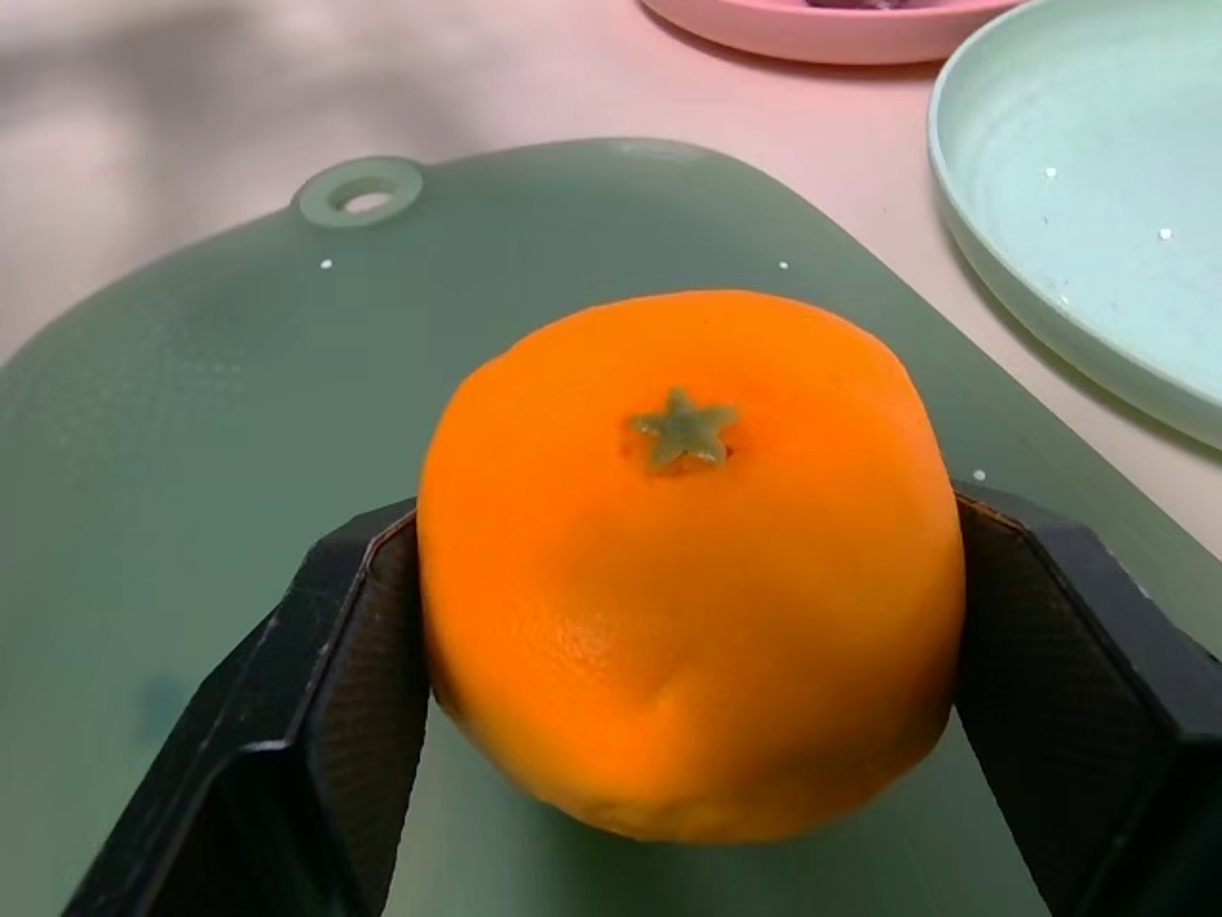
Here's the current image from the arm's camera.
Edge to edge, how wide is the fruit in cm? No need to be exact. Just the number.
5
